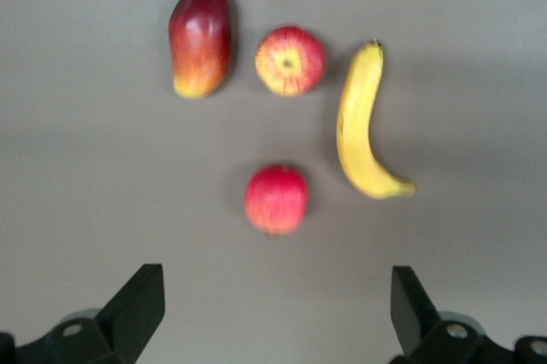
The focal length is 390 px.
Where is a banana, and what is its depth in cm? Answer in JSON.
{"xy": [365, 173], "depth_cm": 45.6}
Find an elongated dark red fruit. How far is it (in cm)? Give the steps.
Location: (200, 28)
Opposite edges: (170, 40), (231, 40)
Size in pixels = 231 − 170 = 61 px
Real size ≈ 6.4 cm
Distance = focal length × real size ÷ size in pixels = 390 × 6.4 ÷ 61 = 40.9 cm
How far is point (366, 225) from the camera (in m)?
0.512
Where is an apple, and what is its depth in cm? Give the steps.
Location: (290, 56)
Opposite edges: (265, 35), (314, 85)
Size in pixels = √((314 − 265)² + (85 − 35)²) = 70 px
Real size ≈ 7.2 cm
Distance = focal length × real size ÷ size in pixels = 390 × 7.2 ÷ 70 = 40.1 cm
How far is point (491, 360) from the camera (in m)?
0.100
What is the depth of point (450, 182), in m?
0.492
